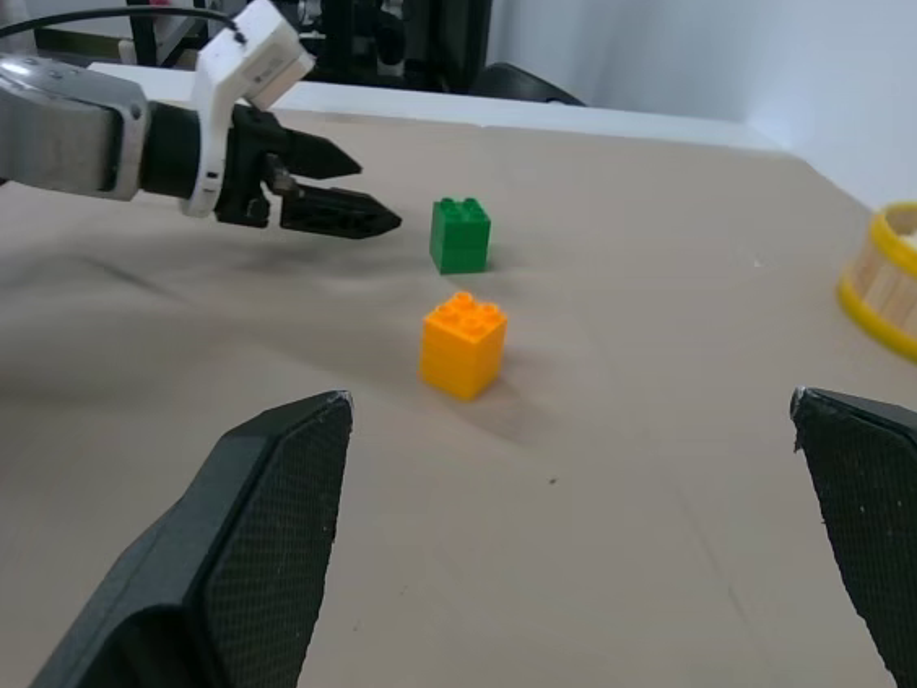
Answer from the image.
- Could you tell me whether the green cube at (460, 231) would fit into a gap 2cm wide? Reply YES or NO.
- NO
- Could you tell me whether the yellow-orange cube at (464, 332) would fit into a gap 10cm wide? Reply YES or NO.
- YES
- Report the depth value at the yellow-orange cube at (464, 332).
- The range from the camera to the yellow-orange cube at (464, 332) is 32.1cm.
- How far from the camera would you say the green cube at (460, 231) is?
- The estimated depth of the green cube at (460, 231) from the camera is 42.4cm.
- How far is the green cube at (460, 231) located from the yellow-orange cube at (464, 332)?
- The 3D distance between the green cube at (460, 231) and the yellow-orange cube at (464, 332) comes to 12.4cm.
